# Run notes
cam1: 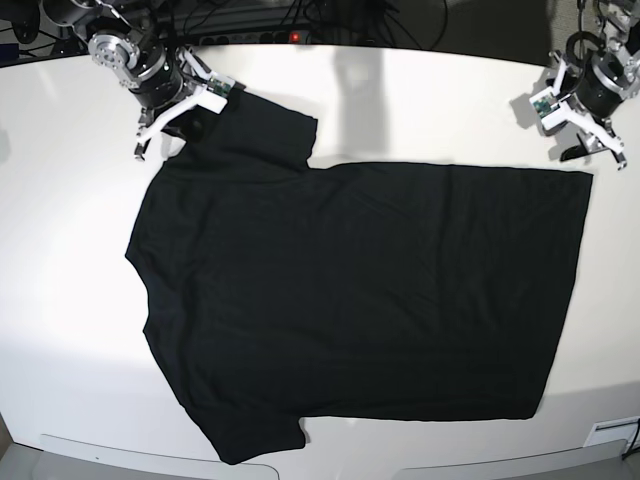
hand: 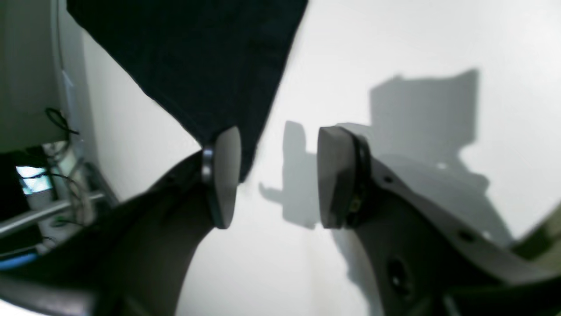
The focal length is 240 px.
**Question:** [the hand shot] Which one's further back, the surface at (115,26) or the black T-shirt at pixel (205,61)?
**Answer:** The surface at (115,26).

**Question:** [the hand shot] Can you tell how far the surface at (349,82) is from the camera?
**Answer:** Around 13.3 cm.

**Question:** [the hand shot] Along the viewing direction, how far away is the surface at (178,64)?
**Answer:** Around 22.6 cm.

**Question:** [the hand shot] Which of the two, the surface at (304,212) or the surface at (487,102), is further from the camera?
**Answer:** The surface at (304,212).

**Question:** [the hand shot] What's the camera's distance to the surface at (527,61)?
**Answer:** Around 8.8 cm.

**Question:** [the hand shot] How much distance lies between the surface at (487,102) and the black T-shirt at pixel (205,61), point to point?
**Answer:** Around 19.2 cm.

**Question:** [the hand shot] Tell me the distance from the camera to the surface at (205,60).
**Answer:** Around 20.0 cm.

